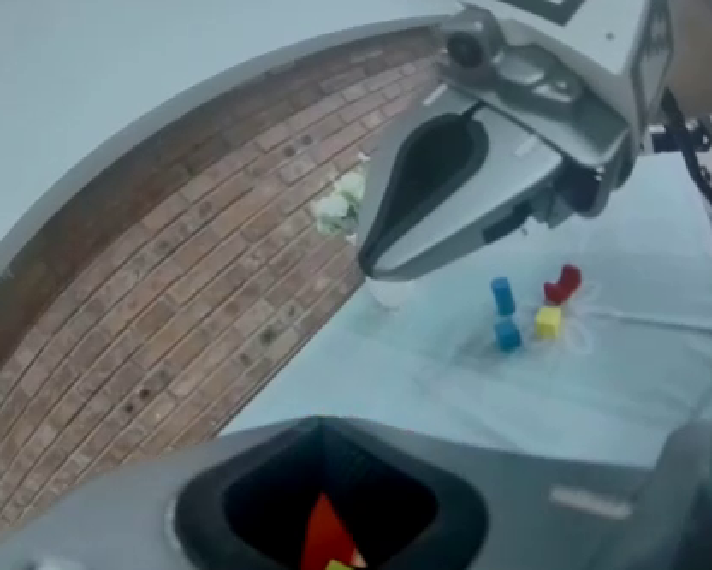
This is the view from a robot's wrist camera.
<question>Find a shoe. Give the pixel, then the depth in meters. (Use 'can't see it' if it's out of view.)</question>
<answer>can't see it</answer>
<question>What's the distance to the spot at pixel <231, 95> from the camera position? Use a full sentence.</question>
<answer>The spot at pixel <231, 95> is at a depth of 0.57 metres.</answer>
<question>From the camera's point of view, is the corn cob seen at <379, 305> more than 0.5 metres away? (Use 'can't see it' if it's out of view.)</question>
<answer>can't see it</answer>
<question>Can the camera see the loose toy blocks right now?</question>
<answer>yes</answer>
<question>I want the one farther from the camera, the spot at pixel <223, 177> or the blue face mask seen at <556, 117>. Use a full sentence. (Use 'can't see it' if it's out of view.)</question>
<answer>can't see it</answer>
